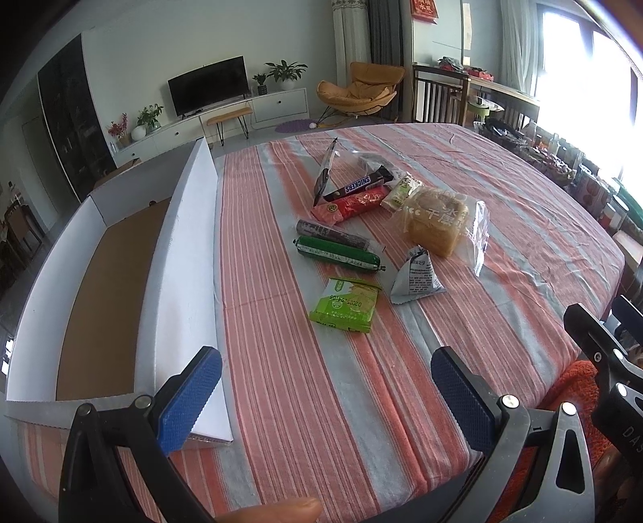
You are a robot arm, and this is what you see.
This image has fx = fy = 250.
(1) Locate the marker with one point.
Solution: This image doesn't seem to have a marker in it.
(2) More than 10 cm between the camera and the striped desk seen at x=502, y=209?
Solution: Yep
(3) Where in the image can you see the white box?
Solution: x=189, y=257
